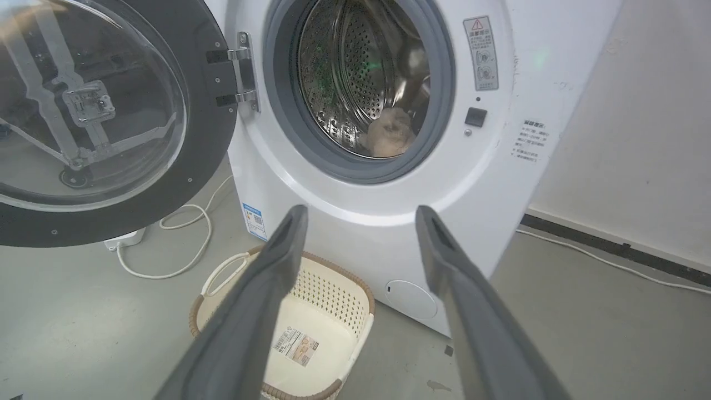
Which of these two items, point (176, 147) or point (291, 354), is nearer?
point (176, 147)

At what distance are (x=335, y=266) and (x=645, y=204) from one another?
86.0 cm

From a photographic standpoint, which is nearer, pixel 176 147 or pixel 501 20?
pixel 501 20

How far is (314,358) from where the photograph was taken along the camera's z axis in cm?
54.7

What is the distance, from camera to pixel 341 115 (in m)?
0.816

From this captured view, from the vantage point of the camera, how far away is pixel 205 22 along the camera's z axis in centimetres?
41.5

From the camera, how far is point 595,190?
0.758 metres

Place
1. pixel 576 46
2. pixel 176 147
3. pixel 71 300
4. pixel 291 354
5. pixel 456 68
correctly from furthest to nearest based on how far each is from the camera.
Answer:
pixel 71 300 > pixel 291 354 > pixel 176 147 > pixel 456 68 > pixel 576 46

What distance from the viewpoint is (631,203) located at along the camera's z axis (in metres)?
0.724

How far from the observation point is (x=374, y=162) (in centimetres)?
52.2

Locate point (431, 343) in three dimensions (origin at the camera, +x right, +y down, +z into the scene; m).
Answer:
(0.171, 0.318, 0.591)

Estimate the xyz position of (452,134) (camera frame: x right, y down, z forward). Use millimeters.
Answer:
(137, -88, 376)

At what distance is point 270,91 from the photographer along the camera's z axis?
0.505m

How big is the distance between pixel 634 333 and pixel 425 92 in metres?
0.779

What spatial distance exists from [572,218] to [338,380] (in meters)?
0.855

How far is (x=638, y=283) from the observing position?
2.379ft

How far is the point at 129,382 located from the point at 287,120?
591 mm

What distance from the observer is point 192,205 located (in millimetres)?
927

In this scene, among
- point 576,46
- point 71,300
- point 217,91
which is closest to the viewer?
point 576,46

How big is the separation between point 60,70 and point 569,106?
56.3 cm

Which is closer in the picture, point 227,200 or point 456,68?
point 456,68

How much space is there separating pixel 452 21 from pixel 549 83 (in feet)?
0.420

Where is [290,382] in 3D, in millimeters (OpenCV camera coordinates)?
(-120, 350, 509)
